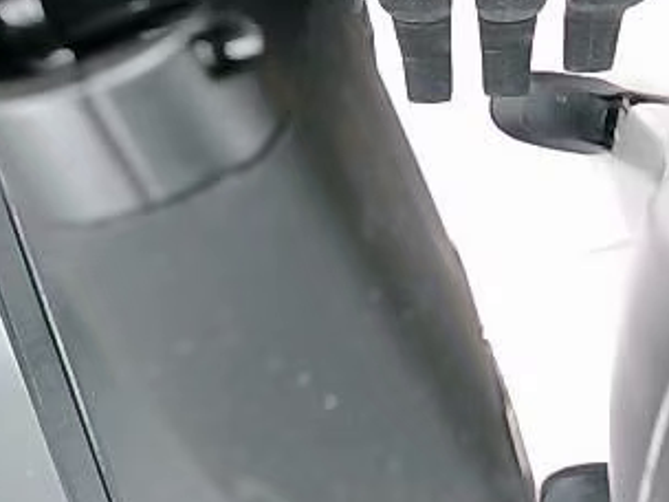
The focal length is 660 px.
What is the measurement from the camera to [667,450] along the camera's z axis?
0.296 ft

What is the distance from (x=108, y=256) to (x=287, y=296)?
15 millimetres

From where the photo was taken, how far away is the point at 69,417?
0.817 ft

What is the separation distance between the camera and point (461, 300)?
0.248 feet

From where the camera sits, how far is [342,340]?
64 mm

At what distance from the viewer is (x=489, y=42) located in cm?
15.5

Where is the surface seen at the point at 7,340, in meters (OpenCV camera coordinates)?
(-0.104, 0.027, 0.236)

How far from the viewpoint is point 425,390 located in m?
0.070

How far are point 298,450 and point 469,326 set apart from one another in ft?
0.075

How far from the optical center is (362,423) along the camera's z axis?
0.229 ft

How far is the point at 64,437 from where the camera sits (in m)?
0.247

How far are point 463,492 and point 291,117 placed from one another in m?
0.049

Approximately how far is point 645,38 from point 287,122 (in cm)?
61.1

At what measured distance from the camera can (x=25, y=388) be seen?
23.9 cm

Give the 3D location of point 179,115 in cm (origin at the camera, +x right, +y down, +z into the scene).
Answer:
(-1.1, -1.0, 5.0)

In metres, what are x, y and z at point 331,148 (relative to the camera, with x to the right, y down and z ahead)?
(0.000, -0.009, 0.057)
